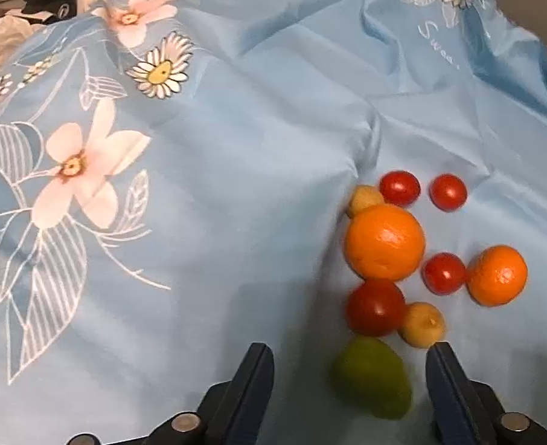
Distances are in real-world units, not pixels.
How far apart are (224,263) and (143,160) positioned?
81 millimetres

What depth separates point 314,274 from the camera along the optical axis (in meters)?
0.171

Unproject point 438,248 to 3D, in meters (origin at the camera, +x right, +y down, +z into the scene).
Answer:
(0.112, 0.017, 0.235)

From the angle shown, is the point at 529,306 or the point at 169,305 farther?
the point at 529,306

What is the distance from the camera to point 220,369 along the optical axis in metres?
0.163

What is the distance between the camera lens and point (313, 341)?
0.179 meters

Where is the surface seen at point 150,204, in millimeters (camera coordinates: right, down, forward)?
(-71, -11, 204)

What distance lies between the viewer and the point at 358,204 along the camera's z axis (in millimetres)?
219

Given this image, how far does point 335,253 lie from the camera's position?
0.212 m

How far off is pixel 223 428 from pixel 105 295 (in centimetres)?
12.1

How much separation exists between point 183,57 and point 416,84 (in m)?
0.222

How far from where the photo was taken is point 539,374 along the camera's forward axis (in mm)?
188

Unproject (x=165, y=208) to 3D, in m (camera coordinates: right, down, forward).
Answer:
(-0.061, -0.009, 0.205)

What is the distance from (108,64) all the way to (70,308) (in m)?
0.174

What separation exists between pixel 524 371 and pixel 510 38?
414 mm

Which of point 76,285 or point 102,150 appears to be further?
point 102,150

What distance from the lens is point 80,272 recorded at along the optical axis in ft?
0.571

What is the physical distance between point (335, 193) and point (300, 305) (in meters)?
0.069

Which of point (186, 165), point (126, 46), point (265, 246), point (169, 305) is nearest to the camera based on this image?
point (169, 305)

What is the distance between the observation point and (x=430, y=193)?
0.259m

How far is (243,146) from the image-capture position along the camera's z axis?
0.774ft

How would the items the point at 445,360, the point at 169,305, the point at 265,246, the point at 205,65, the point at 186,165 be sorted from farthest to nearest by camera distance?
the point at 205,65
the point at 186,165
the point at 265,246
the point at 169,305
the point at 445,360

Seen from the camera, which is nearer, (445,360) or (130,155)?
(445,360)
